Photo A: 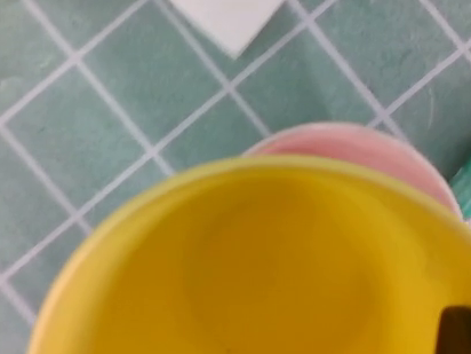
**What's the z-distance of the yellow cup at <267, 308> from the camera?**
17.0 centimetres

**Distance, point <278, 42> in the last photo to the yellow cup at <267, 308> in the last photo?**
15.0 centimetres

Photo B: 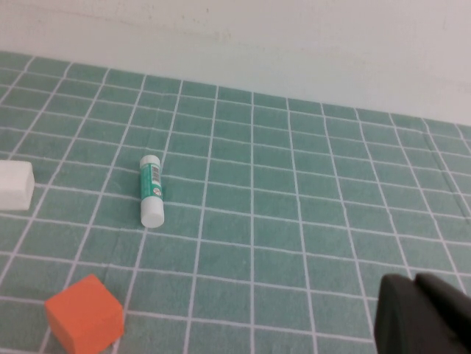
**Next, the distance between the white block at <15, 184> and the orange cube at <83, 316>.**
15.4 centimetres

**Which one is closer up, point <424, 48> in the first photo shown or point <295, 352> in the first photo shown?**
point <295, 352> in the first photo shown

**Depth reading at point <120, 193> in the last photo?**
43.8 centimetres

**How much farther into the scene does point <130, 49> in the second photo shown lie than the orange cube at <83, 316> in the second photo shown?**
31.8 centimetres

